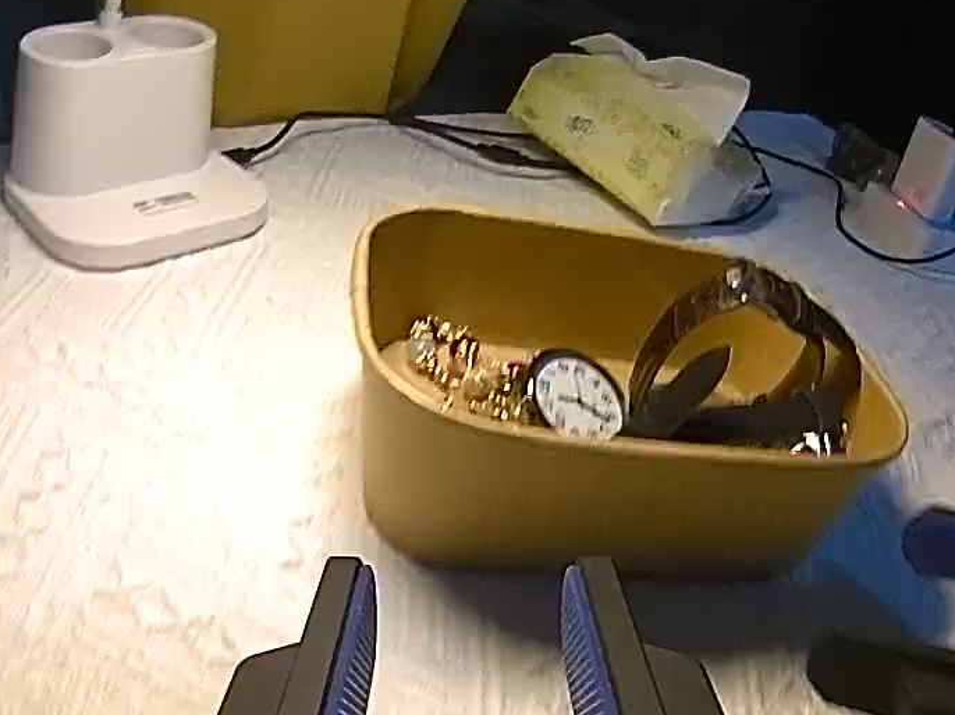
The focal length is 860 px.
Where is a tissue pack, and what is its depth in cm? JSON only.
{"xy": [639, 130], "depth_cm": 41.8}
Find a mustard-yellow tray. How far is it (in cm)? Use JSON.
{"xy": [590, 519], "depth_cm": 21.4}
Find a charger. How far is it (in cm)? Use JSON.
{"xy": [932, 178], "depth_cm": 48.3}
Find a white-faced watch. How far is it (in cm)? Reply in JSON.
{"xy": [579, 397], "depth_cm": 27.2}
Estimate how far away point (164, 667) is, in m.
0.179
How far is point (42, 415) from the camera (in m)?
0.234
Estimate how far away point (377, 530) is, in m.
0.232
